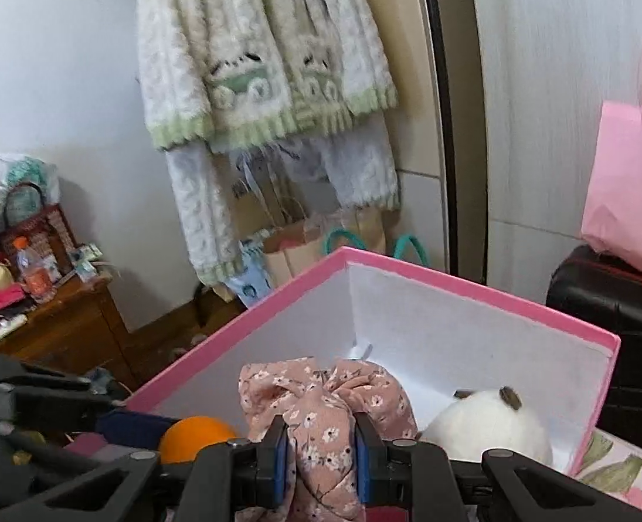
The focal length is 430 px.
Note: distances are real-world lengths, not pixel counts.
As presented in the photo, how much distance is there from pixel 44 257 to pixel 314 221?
0.724 meters

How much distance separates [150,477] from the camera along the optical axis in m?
0.074

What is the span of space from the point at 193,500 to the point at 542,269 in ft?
3.167

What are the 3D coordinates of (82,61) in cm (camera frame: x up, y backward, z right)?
(64.3, -111.1, -71.7)

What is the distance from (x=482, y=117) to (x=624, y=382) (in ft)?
2.437

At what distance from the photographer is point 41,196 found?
1.063 m

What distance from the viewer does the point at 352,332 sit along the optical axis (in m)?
0.357

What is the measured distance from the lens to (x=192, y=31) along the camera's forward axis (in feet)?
2.398

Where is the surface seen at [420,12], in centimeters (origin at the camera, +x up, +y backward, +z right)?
(59.3, -89.5, 22.8)

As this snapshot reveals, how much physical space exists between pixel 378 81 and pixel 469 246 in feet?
1.819

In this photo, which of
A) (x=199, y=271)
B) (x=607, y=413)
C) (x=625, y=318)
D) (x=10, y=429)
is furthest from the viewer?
(x=199, y=271)

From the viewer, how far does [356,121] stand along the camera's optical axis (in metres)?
1.014

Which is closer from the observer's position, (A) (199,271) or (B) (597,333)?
(B) (597,333)

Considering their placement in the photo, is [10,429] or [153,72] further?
[153,72]

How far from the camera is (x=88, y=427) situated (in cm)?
18.0

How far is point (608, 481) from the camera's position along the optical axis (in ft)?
0.734

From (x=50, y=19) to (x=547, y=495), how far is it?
1.489 metres

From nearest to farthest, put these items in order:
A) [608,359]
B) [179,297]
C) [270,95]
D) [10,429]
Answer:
1. [10,429]
2. [608,359]
3. [270,95]
4. [179,297]

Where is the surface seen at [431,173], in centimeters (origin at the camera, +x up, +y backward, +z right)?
(23.3, -110.8, 28.4)

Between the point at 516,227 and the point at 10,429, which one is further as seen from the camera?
the point at 516,227

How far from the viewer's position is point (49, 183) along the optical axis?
108.2 centimetres

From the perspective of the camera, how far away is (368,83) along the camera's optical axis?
0.923 m

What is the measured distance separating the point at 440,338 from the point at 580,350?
4.06 inches
